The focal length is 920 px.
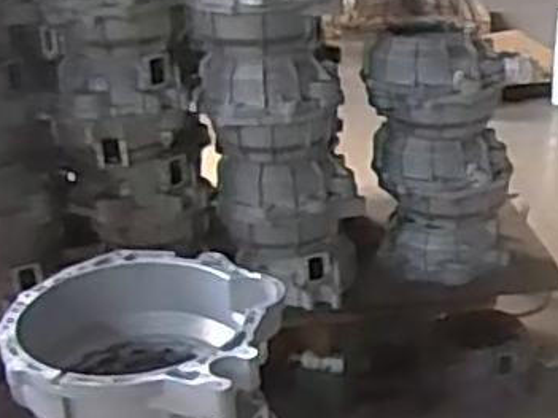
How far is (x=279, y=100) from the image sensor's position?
212.8cm

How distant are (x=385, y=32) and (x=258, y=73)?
415mm

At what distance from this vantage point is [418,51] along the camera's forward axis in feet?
7.517

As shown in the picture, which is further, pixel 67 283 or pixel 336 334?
pixel 336 334

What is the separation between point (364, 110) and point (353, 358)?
2.492ft

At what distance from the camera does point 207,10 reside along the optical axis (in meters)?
2.096

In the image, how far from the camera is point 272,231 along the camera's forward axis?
2.267 meters

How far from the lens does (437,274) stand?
2456 mm

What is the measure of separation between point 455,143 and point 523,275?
0.513m

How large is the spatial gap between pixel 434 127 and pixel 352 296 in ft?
1.789

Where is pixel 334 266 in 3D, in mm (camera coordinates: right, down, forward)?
(145, 149, 2387)

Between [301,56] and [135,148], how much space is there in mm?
450

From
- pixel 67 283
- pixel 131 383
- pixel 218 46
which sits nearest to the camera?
pixel 131 383

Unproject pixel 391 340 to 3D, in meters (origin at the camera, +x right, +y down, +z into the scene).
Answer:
(0.320, 0.373, 2.590)

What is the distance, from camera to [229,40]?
2.141 m

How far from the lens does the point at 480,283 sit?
2.580m

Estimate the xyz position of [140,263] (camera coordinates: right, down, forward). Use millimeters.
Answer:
(-202, 79, 1349)

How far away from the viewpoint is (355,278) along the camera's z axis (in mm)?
2566

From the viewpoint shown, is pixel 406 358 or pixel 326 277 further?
pixel 406 358

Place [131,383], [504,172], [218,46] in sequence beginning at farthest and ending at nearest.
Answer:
[504,172] → [218,46] → [131,383]

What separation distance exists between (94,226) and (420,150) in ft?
2.851

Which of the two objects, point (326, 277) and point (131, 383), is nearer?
point (131, 383)

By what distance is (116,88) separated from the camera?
2.162 meters
